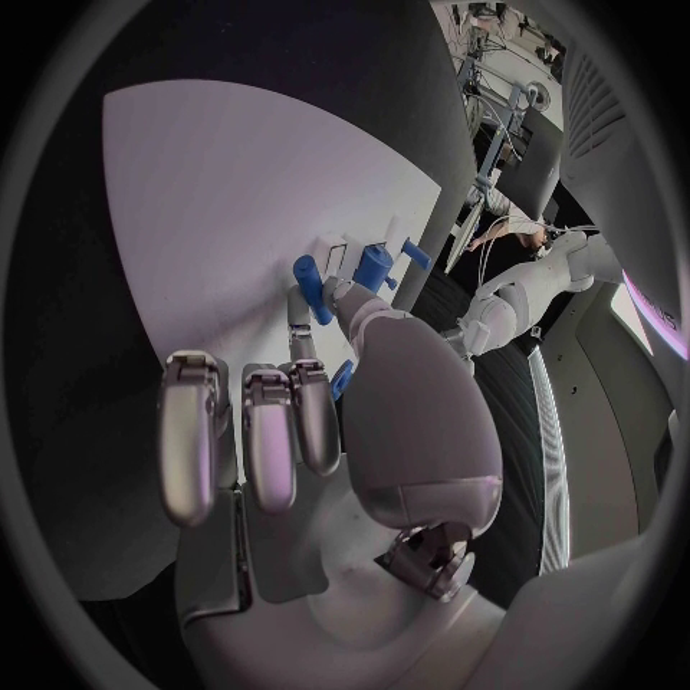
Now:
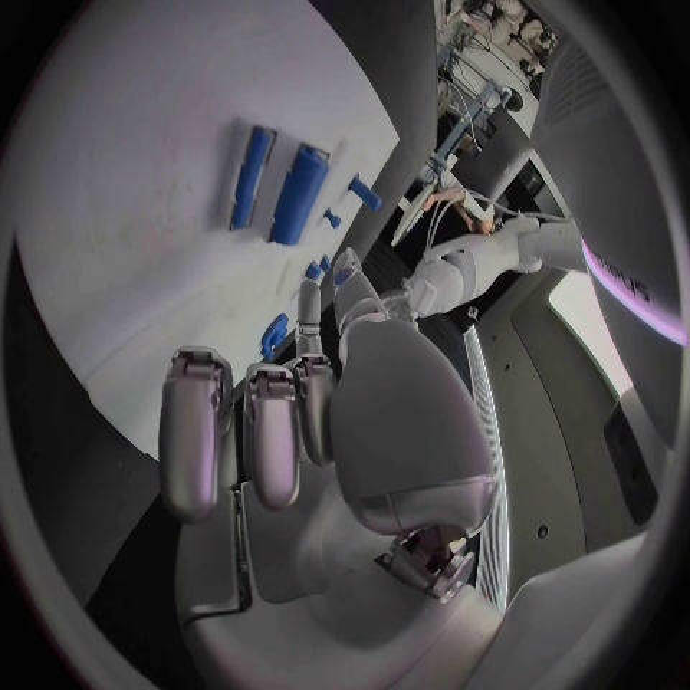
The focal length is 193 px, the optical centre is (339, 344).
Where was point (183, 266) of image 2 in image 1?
[280, 344]
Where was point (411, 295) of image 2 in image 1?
[466, 335]
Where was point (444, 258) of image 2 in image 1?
[496, 293]
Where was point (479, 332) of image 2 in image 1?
[543, 353]
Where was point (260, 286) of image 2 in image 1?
[333, 344]
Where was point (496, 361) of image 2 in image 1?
[562, 382]
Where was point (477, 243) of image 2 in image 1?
[527, 272]
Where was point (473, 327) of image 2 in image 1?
[537, 347]
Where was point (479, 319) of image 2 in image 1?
[543, 338]
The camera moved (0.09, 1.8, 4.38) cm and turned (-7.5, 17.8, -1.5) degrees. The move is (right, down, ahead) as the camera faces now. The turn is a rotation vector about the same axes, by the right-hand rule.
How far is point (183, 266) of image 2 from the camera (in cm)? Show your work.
In image 1: (280, 344)
Lens distortion: too large to triangulate
Depth: about 9.7 cm
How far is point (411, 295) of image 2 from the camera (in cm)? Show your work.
In image 1: (466, 335)
Lens distortion: too large to triangulate
Depth: about 35.4 cm
